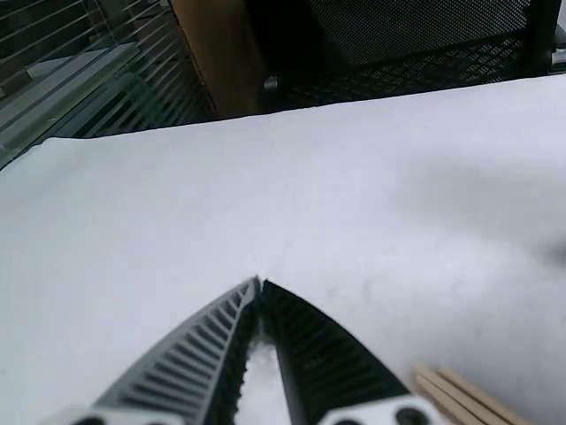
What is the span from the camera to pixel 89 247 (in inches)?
14.59

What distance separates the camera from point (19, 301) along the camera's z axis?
336mm

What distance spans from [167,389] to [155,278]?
9.67 inches

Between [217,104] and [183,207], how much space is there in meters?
0.873

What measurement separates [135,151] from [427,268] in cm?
39.1

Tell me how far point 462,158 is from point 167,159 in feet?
1.038

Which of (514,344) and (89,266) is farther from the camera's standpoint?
(89,266)

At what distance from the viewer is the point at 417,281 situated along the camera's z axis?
0.256 m

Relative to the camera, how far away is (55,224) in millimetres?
417

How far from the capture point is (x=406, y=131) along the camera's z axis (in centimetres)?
39.3

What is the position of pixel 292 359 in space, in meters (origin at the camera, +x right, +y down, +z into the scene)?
(0.002, 0.036, 0.098)

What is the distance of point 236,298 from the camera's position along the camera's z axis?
0.122 m

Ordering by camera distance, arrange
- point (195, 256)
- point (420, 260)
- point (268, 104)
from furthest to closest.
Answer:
1. point (268, 104)
2. point (195, 256)
3. point (420, 260)

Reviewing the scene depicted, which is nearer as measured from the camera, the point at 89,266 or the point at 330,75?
the point at 89,266

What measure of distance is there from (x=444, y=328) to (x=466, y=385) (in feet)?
0.112

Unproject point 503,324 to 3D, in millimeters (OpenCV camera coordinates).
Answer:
(121, 62, 221)

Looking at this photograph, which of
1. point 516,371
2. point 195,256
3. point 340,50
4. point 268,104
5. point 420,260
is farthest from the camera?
point 268,104

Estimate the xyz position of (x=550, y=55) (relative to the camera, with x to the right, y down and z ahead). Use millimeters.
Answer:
(421, -248, 628)

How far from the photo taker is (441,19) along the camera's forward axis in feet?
2.086

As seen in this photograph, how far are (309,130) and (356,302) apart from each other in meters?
0.238

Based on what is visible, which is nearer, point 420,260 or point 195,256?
point 420,260

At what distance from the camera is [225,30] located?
3.620ft

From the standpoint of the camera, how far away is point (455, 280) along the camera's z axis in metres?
0.250
